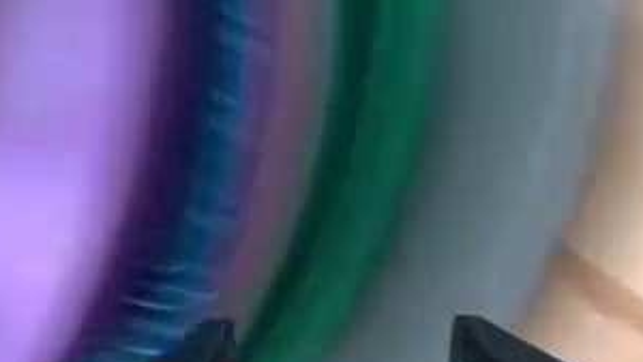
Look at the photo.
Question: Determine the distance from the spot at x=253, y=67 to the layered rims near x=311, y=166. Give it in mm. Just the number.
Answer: 25

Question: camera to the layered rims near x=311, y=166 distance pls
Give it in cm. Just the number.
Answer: 15.6

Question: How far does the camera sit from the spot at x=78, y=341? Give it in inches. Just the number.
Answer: 6.4

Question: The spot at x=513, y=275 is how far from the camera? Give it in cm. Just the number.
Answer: 14.5

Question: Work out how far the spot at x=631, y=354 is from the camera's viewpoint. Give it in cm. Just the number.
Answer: 13.3

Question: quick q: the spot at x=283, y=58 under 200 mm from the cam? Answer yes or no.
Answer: yes

